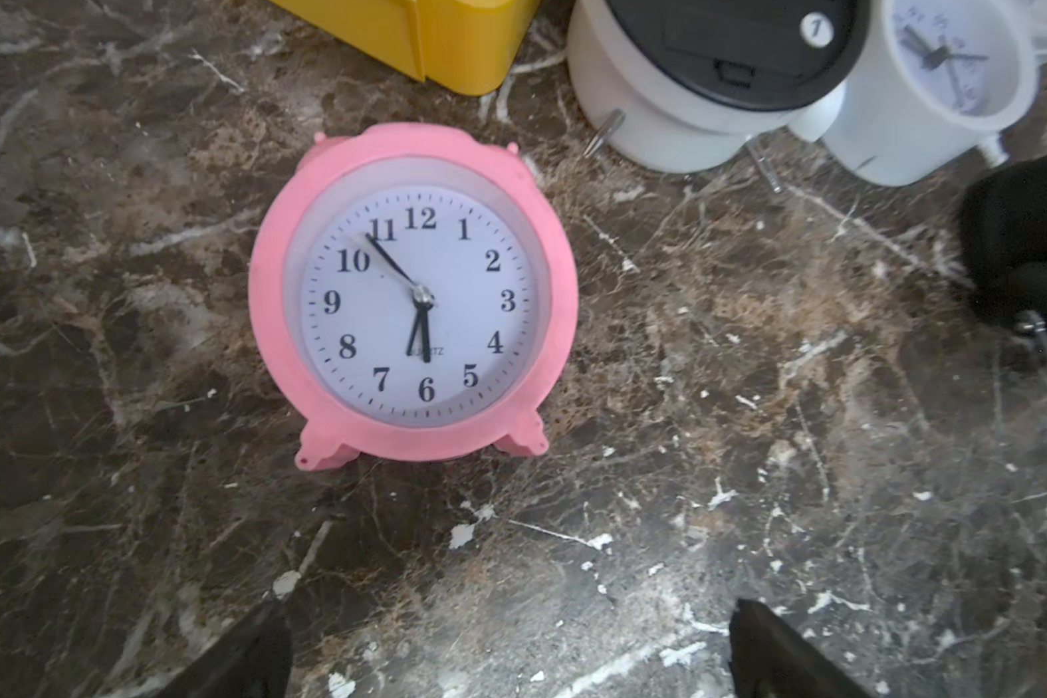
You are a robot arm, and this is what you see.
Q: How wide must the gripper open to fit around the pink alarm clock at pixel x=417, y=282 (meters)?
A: About 0.102 m
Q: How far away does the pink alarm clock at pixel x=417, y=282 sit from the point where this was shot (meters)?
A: About 0.157 m
